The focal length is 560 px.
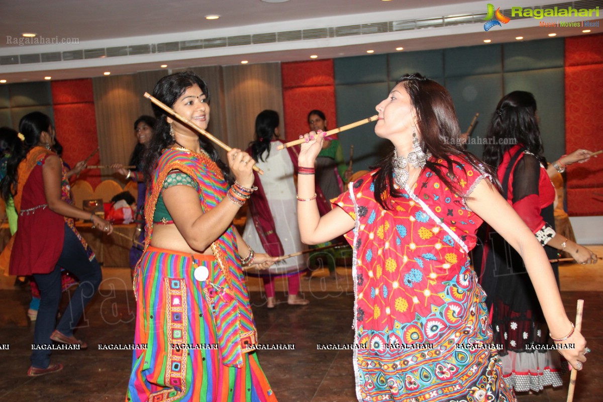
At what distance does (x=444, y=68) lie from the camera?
7.13 m

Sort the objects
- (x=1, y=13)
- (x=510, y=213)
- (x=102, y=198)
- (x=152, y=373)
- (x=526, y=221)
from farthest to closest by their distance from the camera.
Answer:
(x=102, y=198), (x=1, y=13), (x=526, y=221), (x=152, y=373), (x=510, y=213)

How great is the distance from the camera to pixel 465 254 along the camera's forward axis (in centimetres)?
154

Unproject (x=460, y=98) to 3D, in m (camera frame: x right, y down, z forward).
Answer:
(2.03, -1.30, 7.09)

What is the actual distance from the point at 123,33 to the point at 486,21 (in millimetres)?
4030

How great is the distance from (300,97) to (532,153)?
17.8 feet

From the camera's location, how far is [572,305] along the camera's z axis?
4.20 meters

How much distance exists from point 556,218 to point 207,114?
182 inches

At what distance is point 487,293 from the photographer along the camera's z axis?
2691 mm

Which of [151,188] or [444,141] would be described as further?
[151,188]

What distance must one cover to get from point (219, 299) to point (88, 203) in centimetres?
524

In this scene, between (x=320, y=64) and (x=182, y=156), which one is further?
(x=320, y=64)

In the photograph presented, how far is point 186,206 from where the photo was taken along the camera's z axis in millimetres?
1851

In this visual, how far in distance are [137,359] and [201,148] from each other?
32.3 inches

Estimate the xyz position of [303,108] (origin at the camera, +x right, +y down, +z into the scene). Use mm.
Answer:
(31, -1286, 7715)

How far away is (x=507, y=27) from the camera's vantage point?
19.0 feet

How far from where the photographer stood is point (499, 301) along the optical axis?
8.77 feet

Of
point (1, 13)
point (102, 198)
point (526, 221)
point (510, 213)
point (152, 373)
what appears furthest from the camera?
point (102, 198)

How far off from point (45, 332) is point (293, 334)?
160 centimetres

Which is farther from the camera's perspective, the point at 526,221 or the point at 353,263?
the point at 526,221

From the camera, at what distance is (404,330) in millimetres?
1521

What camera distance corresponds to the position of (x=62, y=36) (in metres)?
6.48

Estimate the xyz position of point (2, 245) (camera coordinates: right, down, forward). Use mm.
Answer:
(-3589, 533, 6668)
